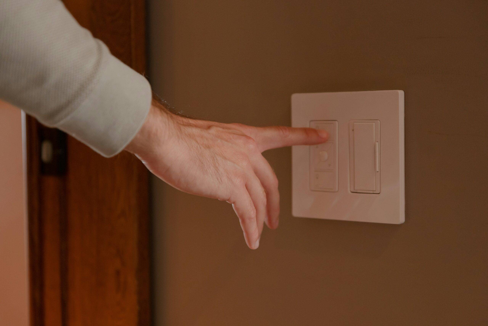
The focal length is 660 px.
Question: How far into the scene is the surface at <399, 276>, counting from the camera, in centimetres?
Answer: The camera is 60.6 centimetres from the surface at <399, 276>.

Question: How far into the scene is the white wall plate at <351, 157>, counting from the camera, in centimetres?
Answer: The camera is 60.8 centimetres from the white wall plate at <351, 157>.

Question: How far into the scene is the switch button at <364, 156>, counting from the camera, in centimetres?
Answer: The camera is 60.1 centimetres from the switch button at <364, 156>.

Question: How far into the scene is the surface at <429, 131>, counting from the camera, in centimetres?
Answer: The camera is 58.6 centimetres from the surface at <429, 131>.

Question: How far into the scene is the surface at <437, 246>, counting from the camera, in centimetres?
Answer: The camera is 58.7 centimetres from the surface at <437, 246>.

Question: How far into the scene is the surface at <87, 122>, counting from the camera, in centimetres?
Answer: The camera is 45.9 centimetres from the surface at <87, 122>.

